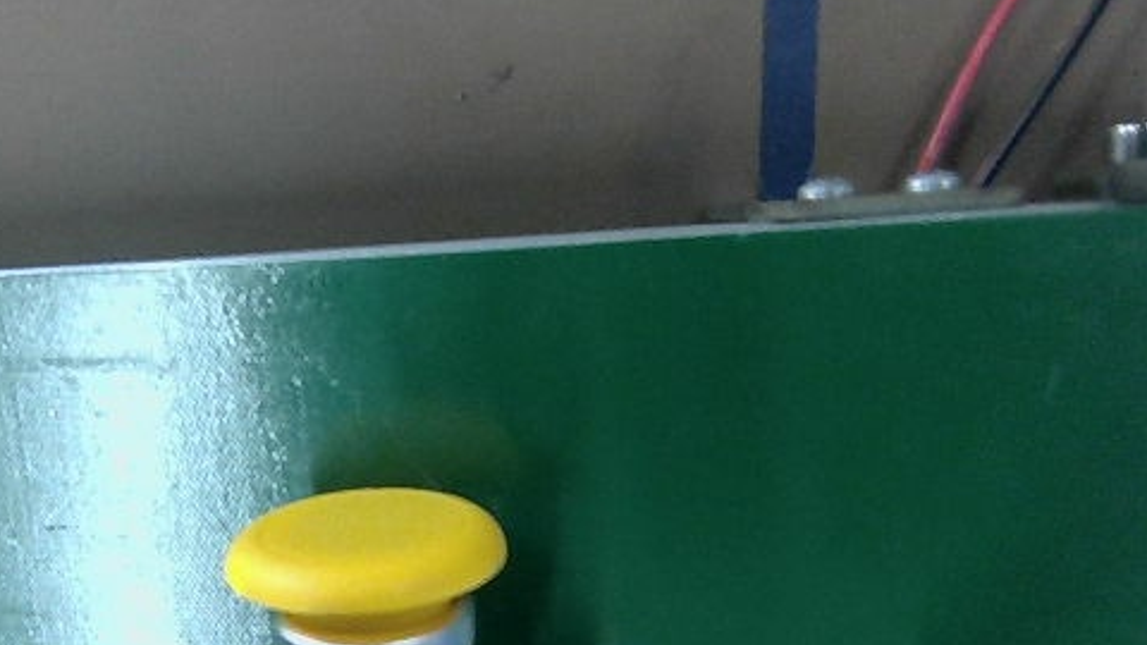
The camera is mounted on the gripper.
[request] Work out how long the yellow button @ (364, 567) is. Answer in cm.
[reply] around 3.9 cm
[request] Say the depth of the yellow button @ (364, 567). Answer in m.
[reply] around 0.148 m
